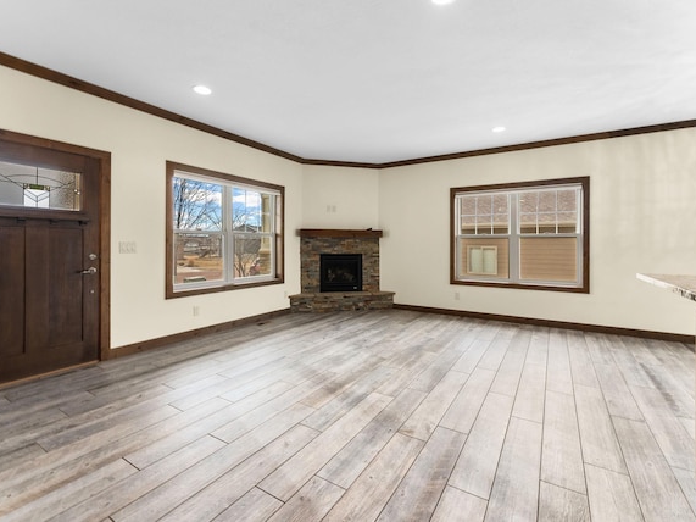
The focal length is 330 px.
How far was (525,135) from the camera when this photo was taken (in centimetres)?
458

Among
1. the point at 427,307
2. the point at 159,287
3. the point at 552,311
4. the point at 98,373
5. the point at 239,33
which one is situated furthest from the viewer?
the point at 427,307

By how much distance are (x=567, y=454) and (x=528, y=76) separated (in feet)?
10.1

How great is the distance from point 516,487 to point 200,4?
3.40 meters

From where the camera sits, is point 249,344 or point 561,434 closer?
point 561,434

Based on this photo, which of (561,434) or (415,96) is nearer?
(561,434)

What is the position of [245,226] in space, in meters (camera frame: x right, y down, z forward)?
(-1.60, -0.54, 5.26)

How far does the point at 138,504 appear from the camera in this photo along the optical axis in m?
1.57

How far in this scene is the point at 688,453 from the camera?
183 centimetres

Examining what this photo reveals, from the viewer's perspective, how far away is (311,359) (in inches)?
138

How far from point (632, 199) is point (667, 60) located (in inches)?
80.6

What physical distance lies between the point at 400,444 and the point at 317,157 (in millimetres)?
5050

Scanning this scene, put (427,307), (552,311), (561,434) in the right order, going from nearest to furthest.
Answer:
(561,434), (552,311), (427,307)

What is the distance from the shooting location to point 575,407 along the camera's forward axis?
7.89 feet

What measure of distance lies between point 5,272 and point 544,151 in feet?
20.7

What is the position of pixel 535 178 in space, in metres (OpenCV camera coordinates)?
(2.82, -1.23, 4.85)

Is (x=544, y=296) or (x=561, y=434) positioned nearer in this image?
(x=561, y=434)

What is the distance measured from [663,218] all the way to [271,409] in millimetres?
5103

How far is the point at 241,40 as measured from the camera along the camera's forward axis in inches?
103

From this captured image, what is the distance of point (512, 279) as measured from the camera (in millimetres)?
5121

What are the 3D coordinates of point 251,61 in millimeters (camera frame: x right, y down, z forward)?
(-827, -1723, 2899)

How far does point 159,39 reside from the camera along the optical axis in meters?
2.61

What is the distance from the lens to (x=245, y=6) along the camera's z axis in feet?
7.31
